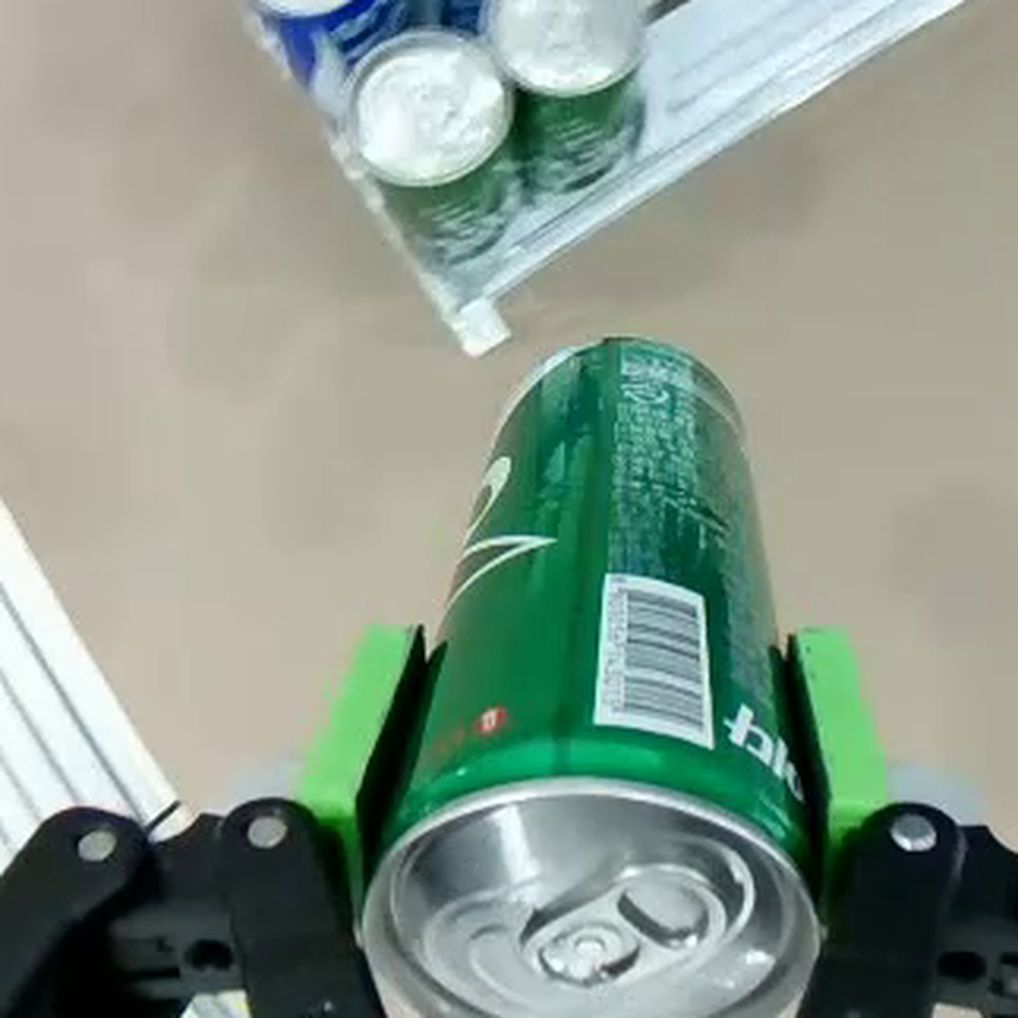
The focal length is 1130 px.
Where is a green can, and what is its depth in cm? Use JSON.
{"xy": [565, 23], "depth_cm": 35.1}
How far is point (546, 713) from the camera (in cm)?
10.9
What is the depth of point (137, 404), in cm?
47.3
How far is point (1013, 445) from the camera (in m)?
0.47
